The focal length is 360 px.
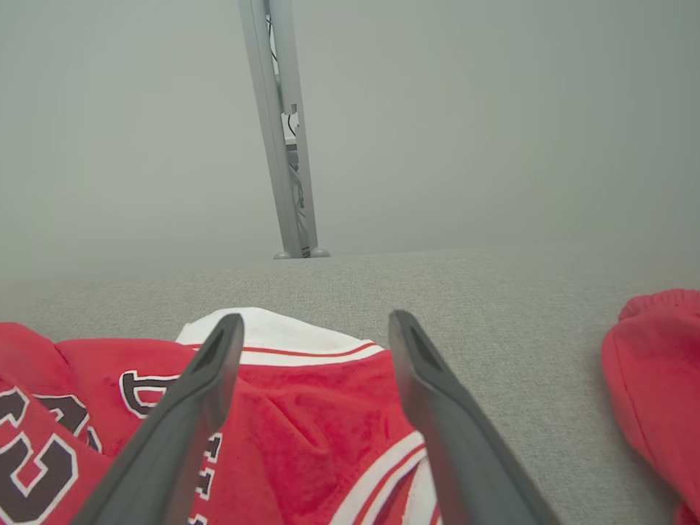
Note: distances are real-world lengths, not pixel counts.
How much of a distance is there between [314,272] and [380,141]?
0.340 meters

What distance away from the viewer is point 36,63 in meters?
0.552

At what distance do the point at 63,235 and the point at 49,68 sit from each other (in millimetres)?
317

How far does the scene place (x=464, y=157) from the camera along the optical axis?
2.102 ft

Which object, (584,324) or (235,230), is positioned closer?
(584,324)

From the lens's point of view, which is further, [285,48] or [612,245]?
[285,48]

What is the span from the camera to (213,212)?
2.229ft

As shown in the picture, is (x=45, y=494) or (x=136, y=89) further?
(x=136, y=89)

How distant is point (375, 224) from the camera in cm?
70.1

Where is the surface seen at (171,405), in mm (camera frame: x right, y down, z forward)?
(-36, 29, 67)

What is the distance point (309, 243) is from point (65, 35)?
0.526 meters

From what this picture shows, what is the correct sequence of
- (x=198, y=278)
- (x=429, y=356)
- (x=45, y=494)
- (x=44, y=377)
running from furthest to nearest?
(x=198, y=278)
(x=44, y=377)
(x=45, y=494)
(x=429, y=356)

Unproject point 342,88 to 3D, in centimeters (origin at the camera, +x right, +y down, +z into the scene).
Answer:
(-1.5, -27.3, 59.0)

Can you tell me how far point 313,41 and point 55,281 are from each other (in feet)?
1.616

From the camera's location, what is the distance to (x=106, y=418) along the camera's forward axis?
0.166 metres

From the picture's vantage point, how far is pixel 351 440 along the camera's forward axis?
169 mm

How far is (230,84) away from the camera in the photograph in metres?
0.582

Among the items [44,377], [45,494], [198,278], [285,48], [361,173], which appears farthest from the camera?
[361,173]

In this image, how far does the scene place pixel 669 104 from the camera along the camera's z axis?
59.8cm

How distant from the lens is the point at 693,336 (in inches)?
7.54

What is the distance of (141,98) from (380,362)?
0.620 m

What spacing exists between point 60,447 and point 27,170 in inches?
29.12

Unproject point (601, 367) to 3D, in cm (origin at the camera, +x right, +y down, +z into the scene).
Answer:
(15.7, 6.6, 23.5)
